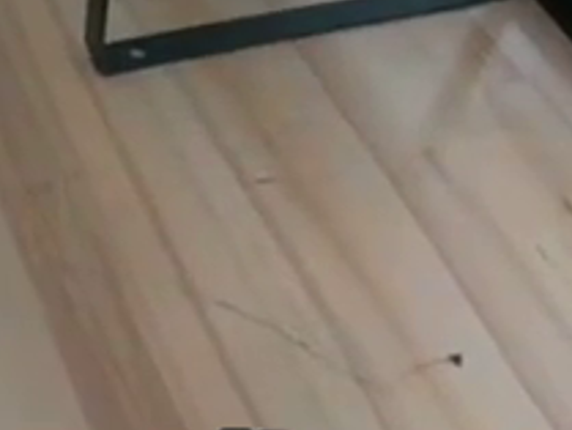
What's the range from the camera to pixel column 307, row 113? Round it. 14 inches, roughly.
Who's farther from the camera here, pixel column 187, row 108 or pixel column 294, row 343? Pixel column 187, row 108 is more distant.
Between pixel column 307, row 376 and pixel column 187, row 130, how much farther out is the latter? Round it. 2 inches behind.
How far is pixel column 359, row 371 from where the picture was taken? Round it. Somewhere near 12 inches.
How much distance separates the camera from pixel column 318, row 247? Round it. 13 inches.
